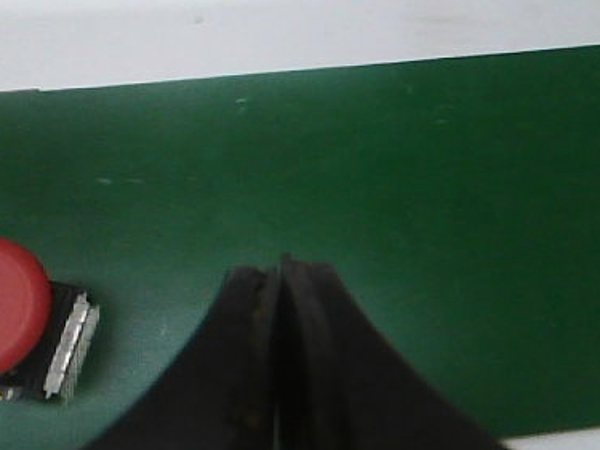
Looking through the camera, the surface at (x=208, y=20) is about 0.39m away.
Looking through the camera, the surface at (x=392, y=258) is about 0.30m away.
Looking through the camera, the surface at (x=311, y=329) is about 0.10m away.
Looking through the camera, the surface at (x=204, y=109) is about 0.30m away.
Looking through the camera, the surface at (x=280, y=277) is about 0.12m away.
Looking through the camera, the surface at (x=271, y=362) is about 0.10m away.
